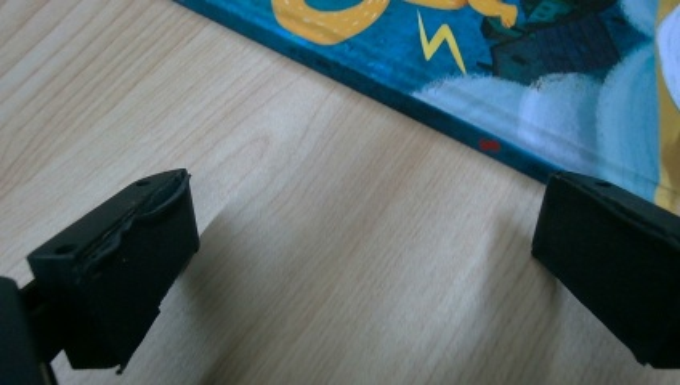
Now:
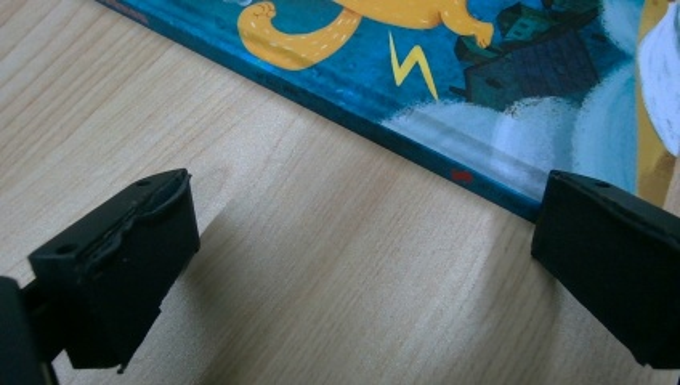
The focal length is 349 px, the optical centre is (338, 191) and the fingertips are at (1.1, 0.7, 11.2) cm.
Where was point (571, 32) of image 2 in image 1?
[592, 15]
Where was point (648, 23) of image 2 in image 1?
[665, 8]
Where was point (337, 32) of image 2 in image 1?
[368, 11]
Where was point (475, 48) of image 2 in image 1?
[500, 28]
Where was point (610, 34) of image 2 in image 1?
[629, 17]
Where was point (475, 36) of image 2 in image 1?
[500, 16]
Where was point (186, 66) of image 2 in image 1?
[224, 42]
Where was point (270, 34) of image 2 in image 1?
[303, 11]
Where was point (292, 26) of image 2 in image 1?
[325, 4]
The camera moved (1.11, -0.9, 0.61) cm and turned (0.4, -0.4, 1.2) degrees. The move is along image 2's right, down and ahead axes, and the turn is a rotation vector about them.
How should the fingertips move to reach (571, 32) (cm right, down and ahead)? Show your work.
Same point in image 1: (592, 15)
Lens distortion: small
With the camera's turn undone = (592, 15) rotated by (-0.4, 0.4, -1.2) degrees = (591, 12)
Shift in x = 591 - 571 = 20 px
Pixels from centre = 591 - 338 = 253 px
Depth = (focal length * move right - pixels from centre * move ahead) / shift = (349 * 1.11 - 253 * 0.61) / 20 = (387.39 - 154.33) / 20 = 233.06 / 20 = 11.7 cm
Right of the camera = (x - centre x) * depth / focal length = (571 - 338) * 11.7 / 349 = 7.8 cm
Down from the camera = (y - centre y) * depth / focal length = (32 - 191) * 11.7 / 349 = -5.3 cm
From the fingertips = (right, down, depth) - fingertips = (7.8, -5.3, 11.7) - (1.1, 0.7, 11.2) = (6.7, -6.0, 0.5) cm
Between the fingers? no
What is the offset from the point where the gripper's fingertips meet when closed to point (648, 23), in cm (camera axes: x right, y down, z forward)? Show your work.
Same point in image 1: (665, 8)
Lens distortion: small, but the point shifts too little to triangulate reliably
Estimated depth ≈ 12.3 cm
Right of the camera = (x - centre x) * depth / focal length = (648 - 338) * 12.3 / 349 = 10.9 cm
Down from the camera = (y - centre y) * depth / focal length = (23 - 191) * 12.3 / 349 = -5.9 cm
From the fingertips = (right, down, depth) - fingertips = (10.9, -5.9, 12.3) - (1.1, 0.7, 11.2) = (9.8, -6.6, 1.1) cm
Between the fingers? no
